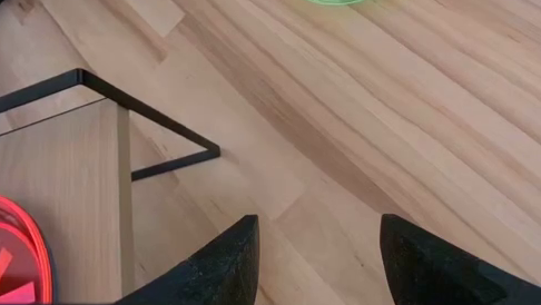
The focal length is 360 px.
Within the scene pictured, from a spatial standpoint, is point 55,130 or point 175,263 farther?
point 175,263

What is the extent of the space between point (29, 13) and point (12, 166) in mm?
414

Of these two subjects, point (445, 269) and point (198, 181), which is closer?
point (445, 269)

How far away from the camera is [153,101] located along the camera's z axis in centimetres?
43.5

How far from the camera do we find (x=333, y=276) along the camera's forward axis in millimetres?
308

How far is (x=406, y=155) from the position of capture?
0.318 meters

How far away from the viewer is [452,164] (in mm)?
302

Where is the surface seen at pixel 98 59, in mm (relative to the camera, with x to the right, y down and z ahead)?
(-225, -122, 488)

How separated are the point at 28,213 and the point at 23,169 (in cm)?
3.4

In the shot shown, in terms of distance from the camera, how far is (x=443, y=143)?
12.20 inches

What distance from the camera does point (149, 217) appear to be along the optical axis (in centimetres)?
38.9

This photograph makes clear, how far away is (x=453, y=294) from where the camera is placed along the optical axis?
65 millimetres

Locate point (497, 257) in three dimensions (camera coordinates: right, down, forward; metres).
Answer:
(0.179, 0.083, 0.270)

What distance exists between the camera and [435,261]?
2.83 inches

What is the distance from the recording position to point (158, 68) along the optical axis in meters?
0.447

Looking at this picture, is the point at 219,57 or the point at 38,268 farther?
the point at 219,57

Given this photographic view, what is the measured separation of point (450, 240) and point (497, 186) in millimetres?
60

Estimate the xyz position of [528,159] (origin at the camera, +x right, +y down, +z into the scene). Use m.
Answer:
(0.213, 0.006, 0.283)

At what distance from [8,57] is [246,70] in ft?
1.296

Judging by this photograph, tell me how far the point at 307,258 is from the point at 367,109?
0.151 meters

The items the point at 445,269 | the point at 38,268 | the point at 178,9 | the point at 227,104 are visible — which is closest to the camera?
the point at 445,269

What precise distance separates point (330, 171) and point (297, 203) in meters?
0.042

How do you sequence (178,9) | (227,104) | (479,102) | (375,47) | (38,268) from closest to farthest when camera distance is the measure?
(38,268) → (479,102) → (375,47) → (227,104) → (178,9)
